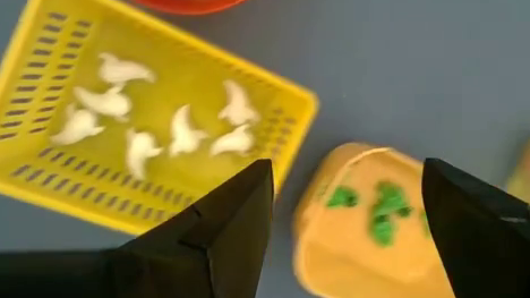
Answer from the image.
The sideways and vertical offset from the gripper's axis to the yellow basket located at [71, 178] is fifteen centimetres left and five centimetres down.
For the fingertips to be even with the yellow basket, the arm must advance nine centimetres.
